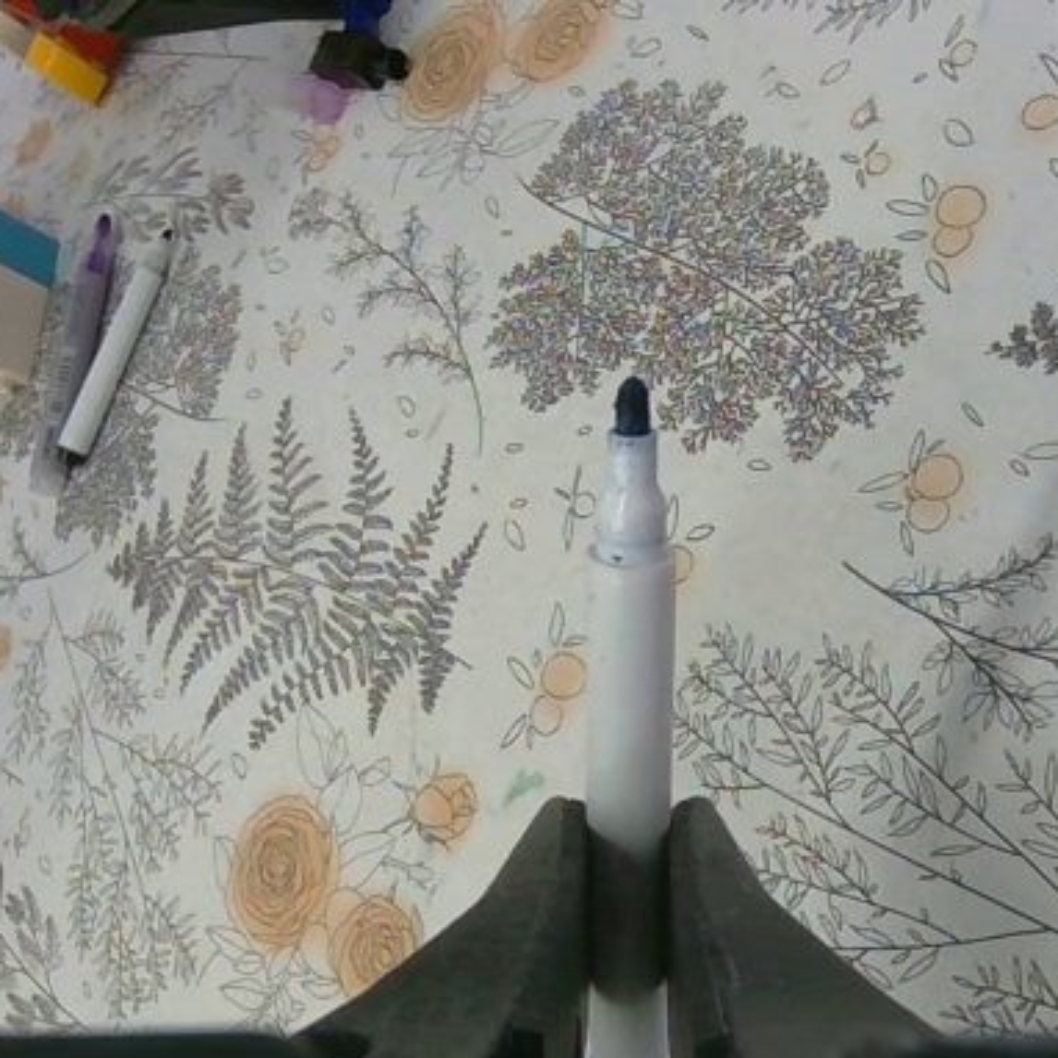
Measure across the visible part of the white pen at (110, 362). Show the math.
Real size ≈ 8.7 cm
Opposite edges: (64, 463), (172, 232)
Apparent size = √((172 − 64)² + (463 − 232)²) = 255 px
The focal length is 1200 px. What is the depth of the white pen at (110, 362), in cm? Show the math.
Depth = focal length × real size / apparent size = 1200 × 8.7 / 255 = 40.9 cm
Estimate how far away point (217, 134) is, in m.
0.409
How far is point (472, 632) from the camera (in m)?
0.295
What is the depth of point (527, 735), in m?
0.279
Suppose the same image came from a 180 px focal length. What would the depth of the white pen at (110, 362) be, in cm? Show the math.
Depth = focal length × real size / apparent size = 180 × 8.7 / 255 = 6.1 cm
